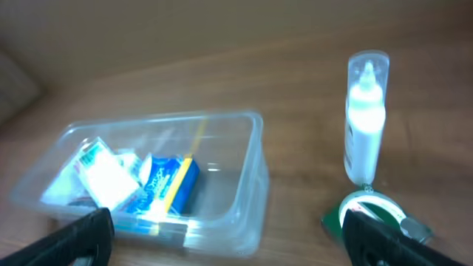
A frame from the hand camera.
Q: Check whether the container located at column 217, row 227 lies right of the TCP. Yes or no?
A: no
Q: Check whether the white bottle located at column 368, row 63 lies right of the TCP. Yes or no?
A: yes
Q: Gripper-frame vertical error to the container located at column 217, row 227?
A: 7.4 cm down
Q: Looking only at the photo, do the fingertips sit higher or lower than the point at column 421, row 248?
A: higher
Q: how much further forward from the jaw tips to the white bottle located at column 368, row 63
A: 11.9 cm
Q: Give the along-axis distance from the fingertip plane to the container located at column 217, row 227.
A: 6.7 cm
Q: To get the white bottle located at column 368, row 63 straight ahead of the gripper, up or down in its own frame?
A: up
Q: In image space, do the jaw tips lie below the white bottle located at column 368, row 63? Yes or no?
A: yes
